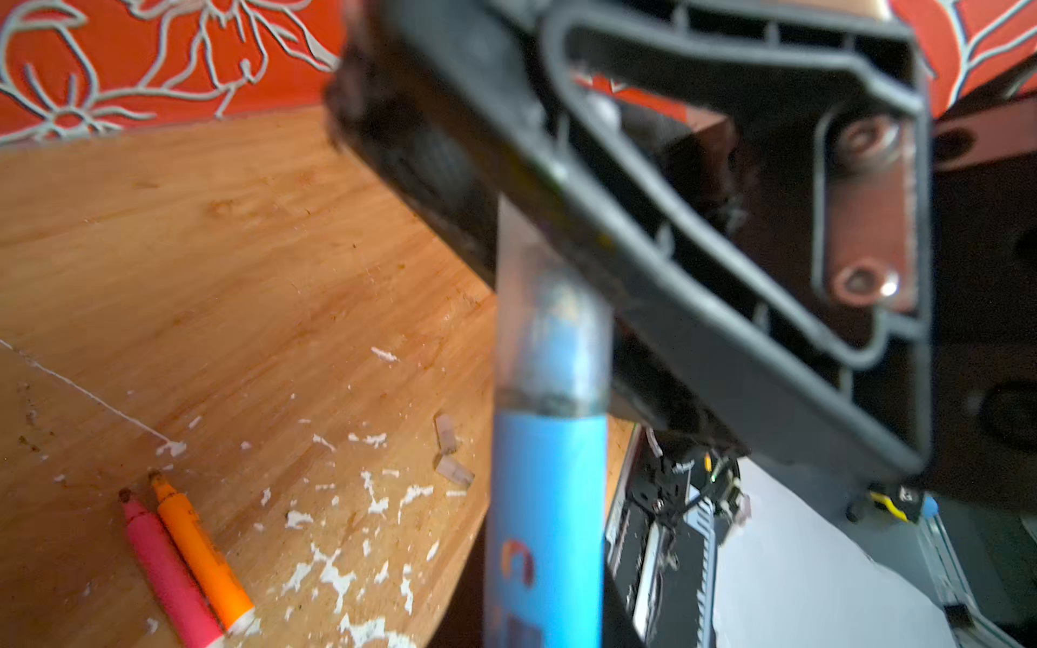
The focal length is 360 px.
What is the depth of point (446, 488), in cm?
34.3
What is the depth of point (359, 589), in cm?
27.4
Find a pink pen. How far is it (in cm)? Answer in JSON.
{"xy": [168, 566], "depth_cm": 23.6}
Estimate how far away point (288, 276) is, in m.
0.412
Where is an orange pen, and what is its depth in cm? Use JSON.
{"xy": [199, 552], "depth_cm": 24.4}
